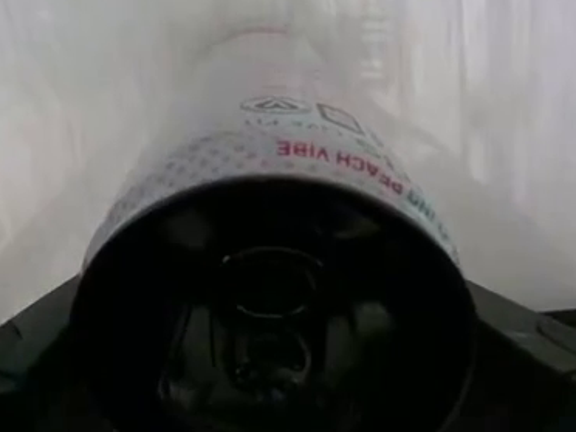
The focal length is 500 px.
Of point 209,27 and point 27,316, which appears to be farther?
point 209,27

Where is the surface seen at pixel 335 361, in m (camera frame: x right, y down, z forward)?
(0.007, 0.022, 0.080)

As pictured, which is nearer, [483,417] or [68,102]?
[483,417]

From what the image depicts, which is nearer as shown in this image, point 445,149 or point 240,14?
point 240,14

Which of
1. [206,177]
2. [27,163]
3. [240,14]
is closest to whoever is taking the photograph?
[206,177]

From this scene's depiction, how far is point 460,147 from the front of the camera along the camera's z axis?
227 millimetres

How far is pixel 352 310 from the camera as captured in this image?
0.079m

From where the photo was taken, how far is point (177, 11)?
0.652ft

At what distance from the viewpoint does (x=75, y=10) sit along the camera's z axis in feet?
0.646

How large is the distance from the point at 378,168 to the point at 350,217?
0.010m

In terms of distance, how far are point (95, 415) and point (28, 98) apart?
183 millimetres

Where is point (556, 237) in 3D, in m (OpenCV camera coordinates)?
(0.118, 0.009, 0.245)

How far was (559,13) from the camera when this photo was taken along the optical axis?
204mm

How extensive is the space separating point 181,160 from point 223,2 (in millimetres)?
149

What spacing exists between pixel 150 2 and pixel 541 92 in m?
0.162

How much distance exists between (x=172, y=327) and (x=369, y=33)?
6.49 inches

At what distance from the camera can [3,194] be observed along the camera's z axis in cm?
23.2

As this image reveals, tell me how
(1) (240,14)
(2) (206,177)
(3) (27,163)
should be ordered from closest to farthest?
1. (2) (206,177)
2. (1) (240,14)
3. (3) (27,163)

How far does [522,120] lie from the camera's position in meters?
0.222

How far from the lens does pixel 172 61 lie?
207 mm

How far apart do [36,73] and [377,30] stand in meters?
0.147

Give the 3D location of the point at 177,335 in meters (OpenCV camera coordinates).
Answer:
(-0.017, 0.018, 0.077)

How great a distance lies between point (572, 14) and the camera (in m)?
0.205
